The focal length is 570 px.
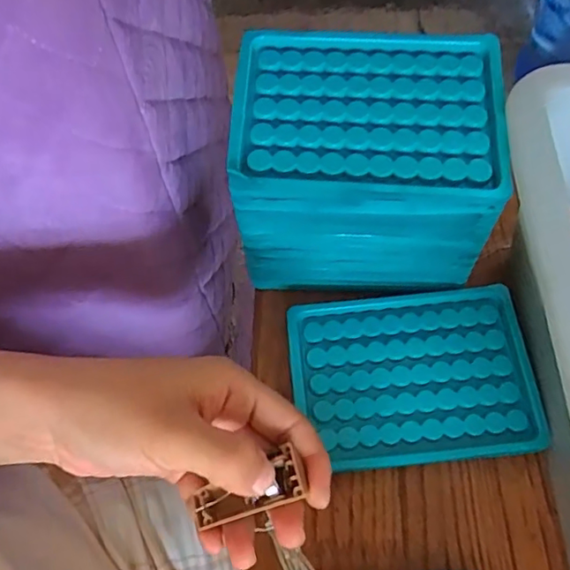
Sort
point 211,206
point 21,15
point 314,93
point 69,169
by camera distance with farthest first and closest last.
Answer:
point 211,206, point 314,93, point 69,169, point 21,15

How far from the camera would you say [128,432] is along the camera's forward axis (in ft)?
0.702

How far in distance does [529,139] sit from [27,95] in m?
0.214

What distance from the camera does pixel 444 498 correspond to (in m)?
0.308

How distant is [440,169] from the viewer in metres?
0.268

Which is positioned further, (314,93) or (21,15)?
(314,93)

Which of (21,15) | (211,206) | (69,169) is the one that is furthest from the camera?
(211,206)

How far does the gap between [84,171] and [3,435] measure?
12.0 centimetres

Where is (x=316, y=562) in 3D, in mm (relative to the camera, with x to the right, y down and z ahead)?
(16, 146, 301)

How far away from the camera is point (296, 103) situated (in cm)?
28.4

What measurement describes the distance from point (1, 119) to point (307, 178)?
0.133 metres

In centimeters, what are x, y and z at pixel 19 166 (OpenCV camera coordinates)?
(-11.9, -5.3, 25.6)

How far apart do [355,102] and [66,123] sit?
13.5cm

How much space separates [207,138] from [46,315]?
5.95 inches

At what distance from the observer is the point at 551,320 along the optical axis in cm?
22.8

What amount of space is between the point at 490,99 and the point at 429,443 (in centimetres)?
18.0

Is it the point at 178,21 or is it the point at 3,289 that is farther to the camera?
the point at 3,289

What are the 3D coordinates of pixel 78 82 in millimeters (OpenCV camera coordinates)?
(-82, -80, 226)

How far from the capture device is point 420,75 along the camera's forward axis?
11.28 inches

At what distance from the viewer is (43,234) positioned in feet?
0.962

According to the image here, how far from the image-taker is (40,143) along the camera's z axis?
24.6 centimetres

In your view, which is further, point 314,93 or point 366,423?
point 366,423

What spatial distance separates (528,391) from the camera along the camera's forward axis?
1.036ft
